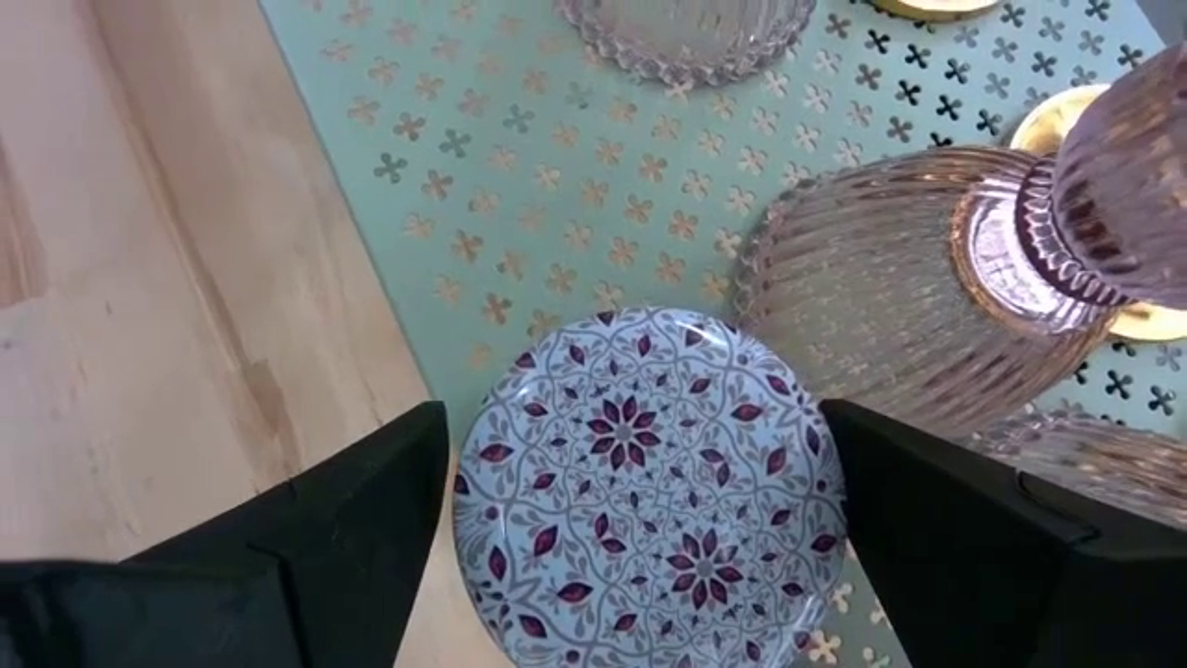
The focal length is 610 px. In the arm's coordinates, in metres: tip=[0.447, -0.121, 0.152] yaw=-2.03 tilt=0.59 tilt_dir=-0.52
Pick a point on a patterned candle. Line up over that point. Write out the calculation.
Patterned candle: pixel (638, 492)
Going straight down, the gripper lands at: (647, 433)
Offset right in the picture: about -0.004 m
Offset up in the picture: about -0.010 m
Picture right, in the arm's axes = (cos(yaw), sin(yaw)) = (cos(-2.03), sin(-2.03)) = (-0.443, -0.896)
Picture up, in the arm's axes = (-sin(yaw), cos(yaw)) = (0.896, -0.443)
Move = offset right * picture right + offset up * picture up = -0.004 * (-0.443, -0.896) + (-0.010) * (0.896, -0.443) = (-0.007, 0.008) m
Target = tip + move = (0.447, -0.121) + (-0.007, 0.008) = (0.440, -0.113) m
Distance to move = sqrt((-0.007)^2 + 0.008^2) = 0.011 m
Already lined up (within 0.02 m)? 0.011 < 0.02, so yes
